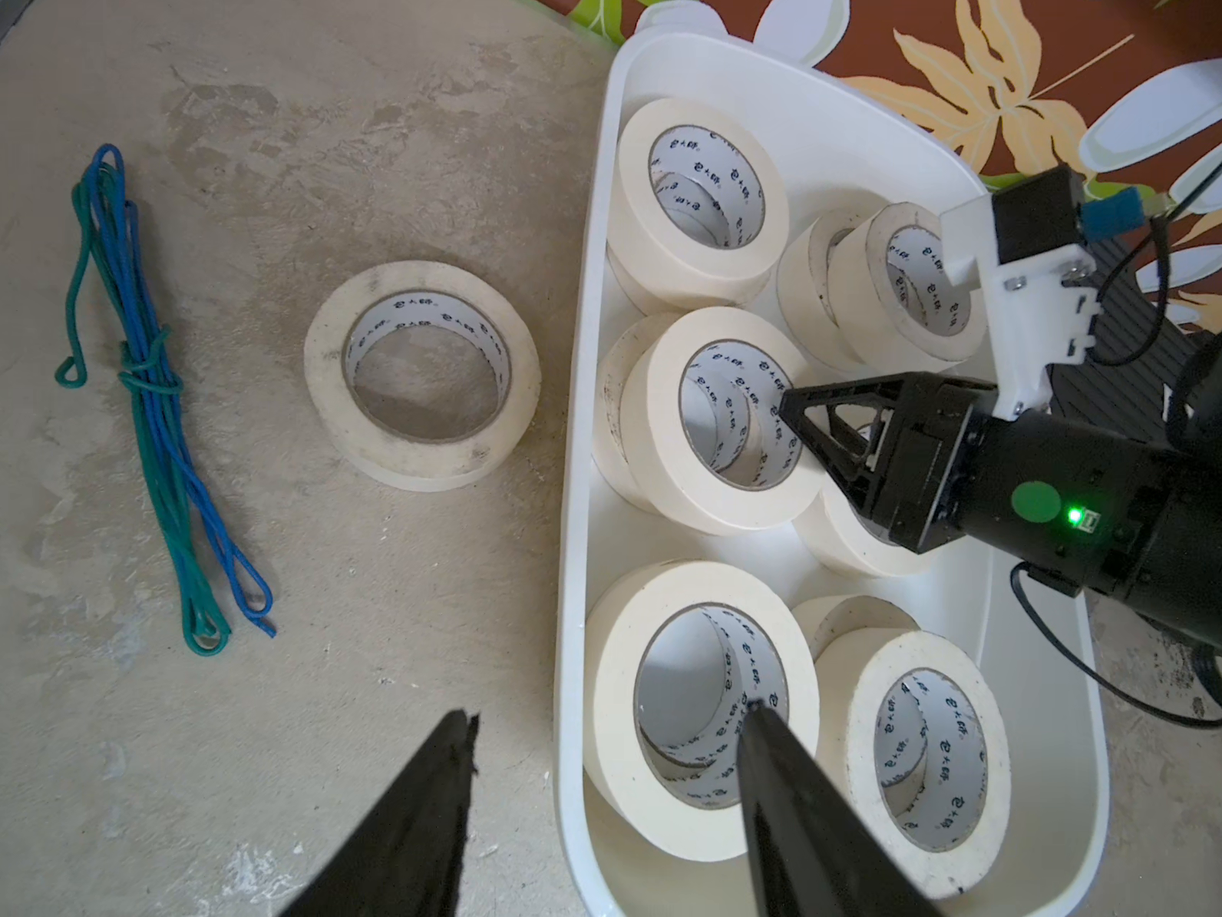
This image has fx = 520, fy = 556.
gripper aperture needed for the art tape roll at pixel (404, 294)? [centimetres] 11.0cm
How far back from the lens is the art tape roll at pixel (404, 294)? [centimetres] 26.9cm
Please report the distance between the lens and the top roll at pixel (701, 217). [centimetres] 37.7cm
